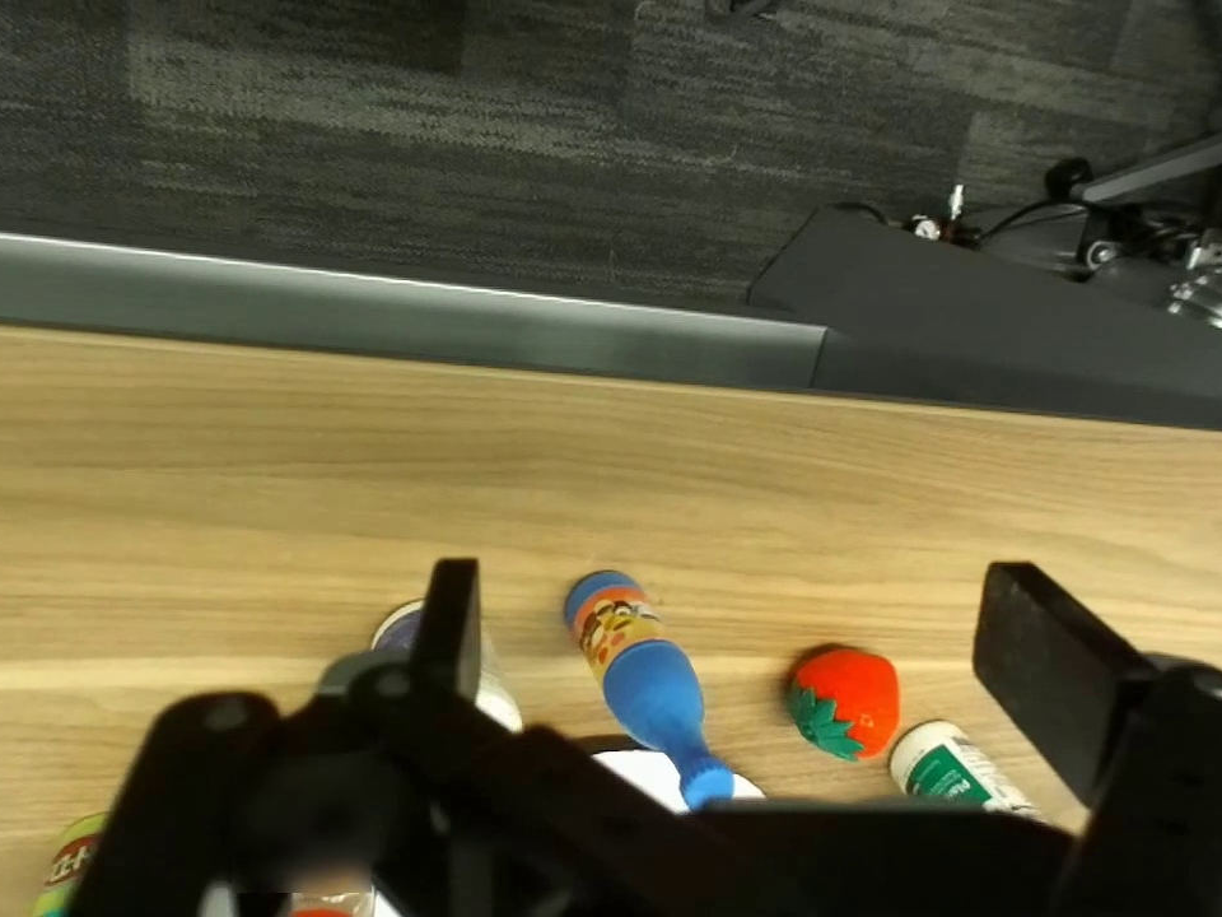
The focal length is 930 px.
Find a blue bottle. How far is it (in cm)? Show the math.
Position in the image: (646, 676)
Edge pixels: (611, 710), (692, 668)
Apparent size = sqrt((692 - 611)**2 + (710 - 668)**2) = 91 px
True size ~ 3.1 cm
Depth = focal length * true size / apparent size = 930 * 3.1 / 91 = 31.7 cm
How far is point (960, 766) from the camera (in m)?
0.433
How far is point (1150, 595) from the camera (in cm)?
46.6
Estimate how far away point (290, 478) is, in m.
0.322
